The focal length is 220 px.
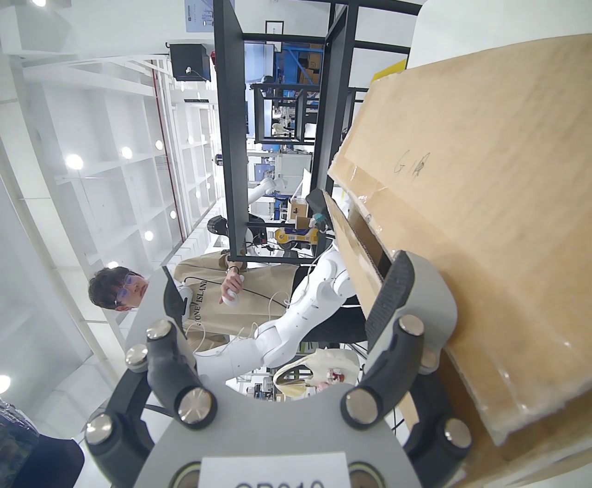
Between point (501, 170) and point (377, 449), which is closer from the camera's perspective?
point (377, 449)

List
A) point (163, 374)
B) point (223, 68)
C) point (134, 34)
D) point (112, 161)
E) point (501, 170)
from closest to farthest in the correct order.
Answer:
point (163, 374) → point (501, 170) → point (223, 68) → point (134, 34) → point (112, 161)

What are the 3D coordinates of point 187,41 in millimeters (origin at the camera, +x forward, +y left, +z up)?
(2672, 1321, 2715)

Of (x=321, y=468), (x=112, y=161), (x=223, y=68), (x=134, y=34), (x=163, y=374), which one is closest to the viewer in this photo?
(x=321, y=468)

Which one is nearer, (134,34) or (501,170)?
(501,170)

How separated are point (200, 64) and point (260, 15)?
975 millimetres

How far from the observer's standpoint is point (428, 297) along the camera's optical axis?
79 millimetres

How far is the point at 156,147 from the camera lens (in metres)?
4.524

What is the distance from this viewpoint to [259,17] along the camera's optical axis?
256.1 centimetres

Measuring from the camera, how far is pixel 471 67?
111 mm

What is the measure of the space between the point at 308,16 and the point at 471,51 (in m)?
3.492

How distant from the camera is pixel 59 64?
263.7 centimetres

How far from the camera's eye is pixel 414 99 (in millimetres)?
164

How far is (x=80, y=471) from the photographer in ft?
1.072

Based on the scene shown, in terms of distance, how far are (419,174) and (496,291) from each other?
8.5cm

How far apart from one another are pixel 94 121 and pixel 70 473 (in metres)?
4.683

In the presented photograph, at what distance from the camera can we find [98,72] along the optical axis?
314.2 cm

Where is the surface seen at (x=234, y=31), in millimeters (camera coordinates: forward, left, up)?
(599, 160, 635)

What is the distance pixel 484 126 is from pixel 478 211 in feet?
0.138

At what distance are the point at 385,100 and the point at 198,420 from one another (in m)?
0.276

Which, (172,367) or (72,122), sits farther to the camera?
(72,122)

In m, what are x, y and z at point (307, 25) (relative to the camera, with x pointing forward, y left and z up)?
(2.591, -0.229, 2.841)

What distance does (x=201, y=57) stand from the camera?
9.010 feet
